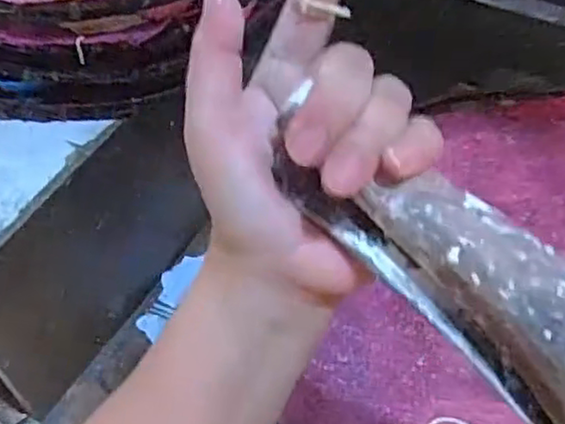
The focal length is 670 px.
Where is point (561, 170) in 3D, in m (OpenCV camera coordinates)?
(0.193, -0.030, 0.509)

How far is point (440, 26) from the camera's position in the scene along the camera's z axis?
34.58 inches

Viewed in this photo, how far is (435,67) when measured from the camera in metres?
0.899

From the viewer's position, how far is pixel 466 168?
514 mm

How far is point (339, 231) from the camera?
244 millimetres

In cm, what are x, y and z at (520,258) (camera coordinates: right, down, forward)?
(7.1, 1.4, 21.8)

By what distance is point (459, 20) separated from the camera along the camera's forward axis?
0.866m

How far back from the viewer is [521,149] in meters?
0.522

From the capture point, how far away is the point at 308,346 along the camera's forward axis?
0.889 feet

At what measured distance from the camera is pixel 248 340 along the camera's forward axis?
10.12 inches

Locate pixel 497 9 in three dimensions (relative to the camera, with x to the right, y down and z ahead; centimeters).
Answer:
(25.1, -24.3, 84.5)

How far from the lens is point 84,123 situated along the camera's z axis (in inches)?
19.73
